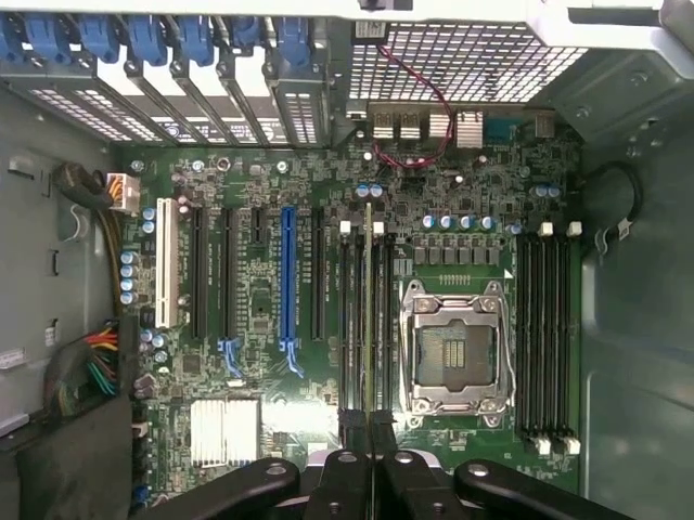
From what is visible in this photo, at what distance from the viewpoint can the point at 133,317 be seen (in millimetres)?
284

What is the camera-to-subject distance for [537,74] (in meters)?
0.224

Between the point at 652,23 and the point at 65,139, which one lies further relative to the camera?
the point at 65,139

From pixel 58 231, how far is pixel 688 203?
0.333 m

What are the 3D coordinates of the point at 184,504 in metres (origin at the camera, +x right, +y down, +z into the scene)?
(-0.032, 0.048, 0.084)

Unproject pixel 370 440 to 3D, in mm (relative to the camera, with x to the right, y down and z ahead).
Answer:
(7, 52, 126)

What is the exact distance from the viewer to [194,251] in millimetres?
291

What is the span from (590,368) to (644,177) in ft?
0.435

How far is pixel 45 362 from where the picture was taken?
8.94 inches

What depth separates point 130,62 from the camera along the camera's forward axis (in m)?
0.186

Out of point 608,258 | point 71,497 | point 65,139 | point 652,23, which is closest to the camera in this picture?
point 652,23

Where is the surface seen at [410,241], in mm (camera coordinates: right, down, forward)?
(45, -17, 299)

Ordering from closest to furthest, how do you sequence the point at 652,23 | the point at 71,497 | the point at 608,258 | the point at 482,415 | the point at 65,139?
the point at 652,23, the point at 71,497, the point at 65,139, the point at 608,258, the point at 482,415

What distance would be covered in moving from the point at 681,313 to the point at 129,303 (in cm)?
32.7

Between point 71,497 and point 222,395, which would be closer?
point 71,497

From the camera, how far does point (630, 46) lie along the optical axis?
0.167 meters

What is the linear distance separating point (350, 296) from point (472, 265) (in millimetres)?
88

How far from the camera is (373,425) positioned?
0.138m

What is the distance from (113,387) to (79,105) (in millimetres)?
168

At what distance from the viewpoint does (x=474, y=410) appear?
11.57 inches

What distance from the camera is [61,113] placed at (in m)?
0.228

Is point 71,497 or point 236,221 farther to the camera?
point 236,221
